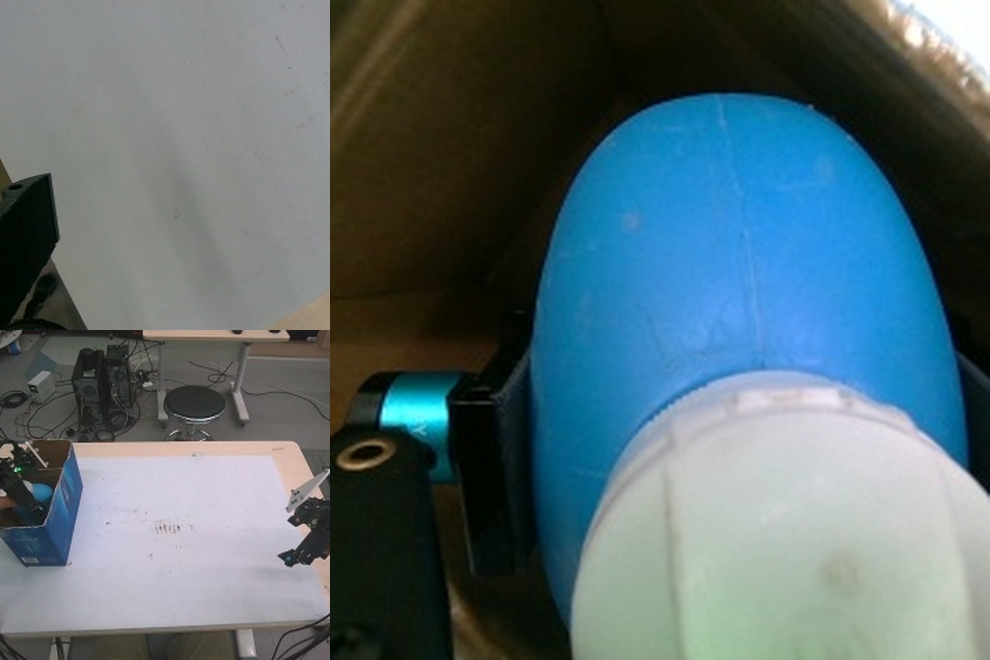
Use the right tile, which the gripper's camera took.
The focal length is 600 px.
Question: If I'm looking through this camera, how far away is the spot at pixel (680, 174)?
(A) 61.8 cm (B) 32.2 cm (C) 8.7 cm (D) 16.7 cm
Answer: C

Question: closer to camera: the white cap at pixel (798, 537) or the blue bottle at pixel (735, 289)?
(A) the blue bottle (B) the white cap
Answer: B

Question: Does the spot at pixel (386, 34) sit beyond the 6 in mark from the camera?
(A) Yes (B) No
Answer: B

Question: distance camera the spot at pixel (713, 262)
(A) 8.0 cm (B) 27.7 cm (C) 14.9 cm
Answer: A

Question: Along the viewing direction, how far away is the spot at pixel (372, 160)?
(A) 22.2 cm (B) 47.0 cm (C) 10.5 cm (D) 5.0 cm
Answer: C

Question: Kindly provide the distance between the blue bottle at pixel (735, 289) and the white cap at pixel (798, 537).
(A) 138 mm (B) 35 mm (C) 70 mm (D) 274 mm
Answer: B

